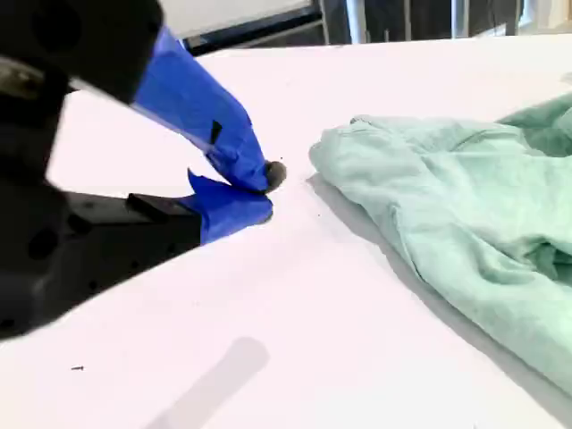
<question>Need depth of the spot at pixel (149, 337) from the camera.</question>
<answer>The z-distance from the camera to the spot at pixel (149, 337) is 152 mm.</answer>
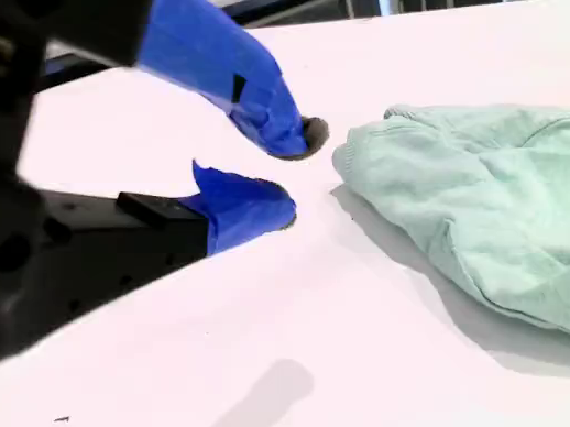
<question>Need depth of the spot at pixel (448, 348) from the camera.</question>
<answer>The z-distance from the camera to the spot at pixel (448, 348) is 129 mm.</answer>
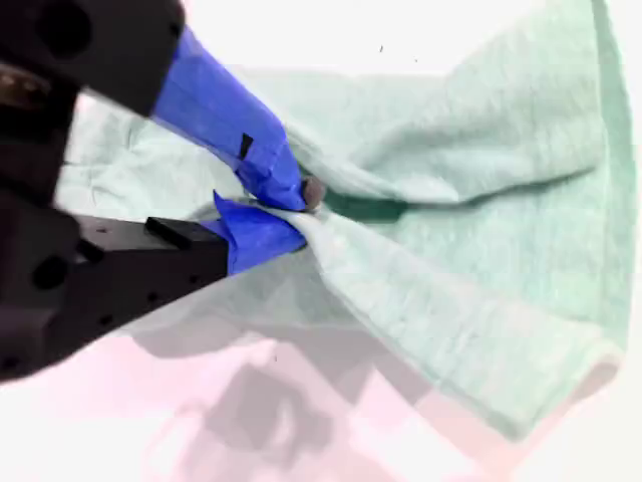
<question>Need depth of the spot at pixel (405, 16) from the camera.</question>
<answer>The z-distance from the camera to the spot at pixel (405, 16) is 210 mm.</answer>
